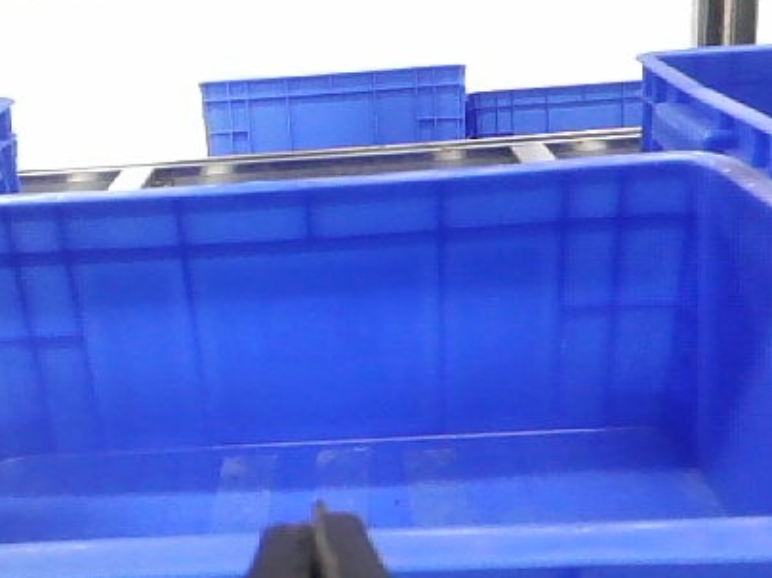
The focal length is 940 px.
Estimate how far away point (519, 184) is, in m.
0.49
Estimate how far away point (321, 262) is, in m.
0.51
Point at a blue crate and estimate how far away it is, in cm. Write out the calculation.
Location: (397, 105)
Endpoints: (205, 120), (463, 101)
Size in pixels = sqrt((463 - 205)^2 + (120 - 101)^2) = 259 px
True size: about 41.8 cm
Distance from the camera = focal length * true size / size in pixels = 940 * 41.8 / 259 = 151.7 cm
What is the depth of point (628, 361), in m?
0.53
